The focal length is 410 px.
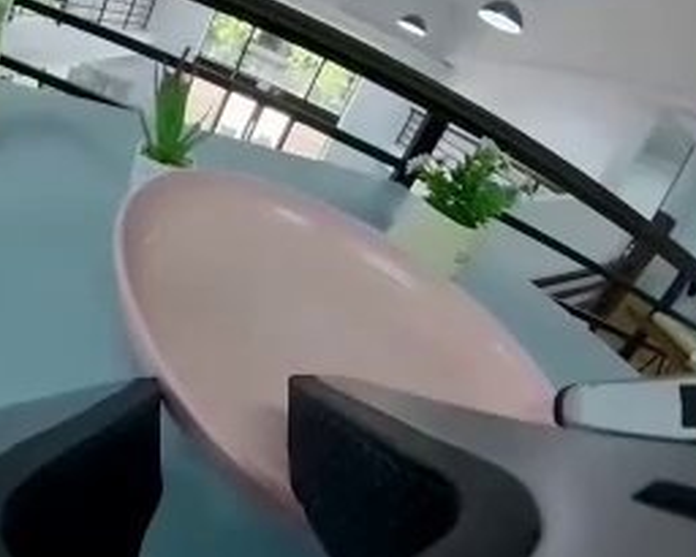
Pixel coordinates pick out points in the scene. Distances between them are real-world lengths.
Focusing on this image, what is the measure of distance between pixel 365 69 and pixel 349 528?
3.362ft

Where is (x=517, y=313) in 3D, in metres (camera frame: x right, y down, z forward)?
(0.247, 0.056, 0.624)

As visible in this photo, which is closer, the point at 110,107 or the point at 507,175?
the point at 110,107

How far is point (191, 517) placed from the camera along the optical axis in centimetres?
15.1

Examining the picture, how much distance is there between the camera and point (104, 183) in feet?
0.969

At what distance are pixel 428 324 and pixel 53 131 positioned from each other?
14.53 inches

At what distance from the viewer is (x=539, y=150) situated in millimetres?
1155

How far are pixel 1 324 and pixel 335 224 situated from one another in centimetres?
18.3

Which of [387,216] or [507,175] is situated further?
[387,216]

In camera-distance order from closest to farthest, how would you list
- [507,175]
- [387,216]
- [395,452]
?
[395,452]
[507,175]
[387,216]

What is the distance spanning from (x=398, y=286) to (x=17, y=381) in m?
0.203

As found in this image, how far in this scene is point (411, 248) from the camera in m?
0.545

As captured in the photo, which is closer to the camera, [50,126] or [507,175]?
[50,126]

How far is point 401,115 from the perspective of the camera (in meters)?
6.774

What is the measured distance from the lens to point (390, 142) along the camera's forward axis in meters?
6.857

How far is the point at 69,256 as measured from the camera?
0.213m

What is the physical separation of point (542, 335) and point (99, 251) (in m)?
0.574

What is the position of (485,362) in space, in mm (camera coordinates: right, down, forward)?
(72, 45, 225)

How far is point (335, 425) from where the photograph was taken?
0.094 meters

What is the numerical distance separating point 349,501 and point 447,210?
0.484 meters

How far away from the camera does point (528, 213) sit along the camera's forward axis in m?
2.934

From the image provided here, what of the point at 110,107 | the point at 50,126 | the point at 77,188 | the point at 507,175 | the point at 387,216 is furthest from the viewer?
the point at 387,216

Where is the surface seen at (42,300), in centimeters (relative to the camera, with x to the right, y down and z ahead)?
(-15.6, 1.9, 17.8)
